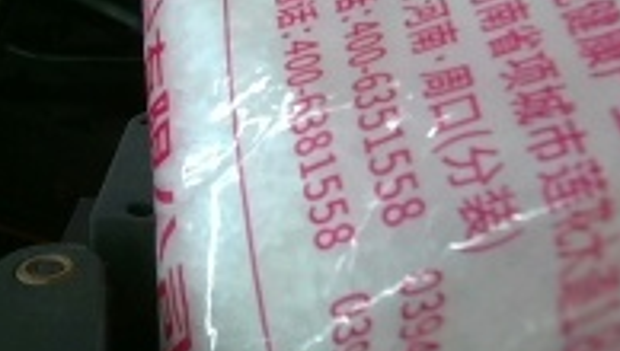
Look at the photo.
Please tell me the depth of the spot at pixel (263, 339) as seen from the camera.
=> Depth: 7 centimeters.
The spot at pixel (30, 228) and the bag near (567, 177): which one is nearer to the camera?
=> The bag near (567, 177), by the look of it.
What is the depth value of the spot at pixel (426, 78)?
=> It's 8 centimeters away.
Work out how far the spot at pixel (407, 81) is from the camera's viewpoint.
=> I'd say 8 centimeters.
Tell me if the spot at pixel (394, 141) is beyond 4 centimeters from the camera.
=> Yep.
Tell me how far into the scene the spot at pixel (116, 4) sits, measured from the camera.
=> It's roughly 155 centimeters from the lens.
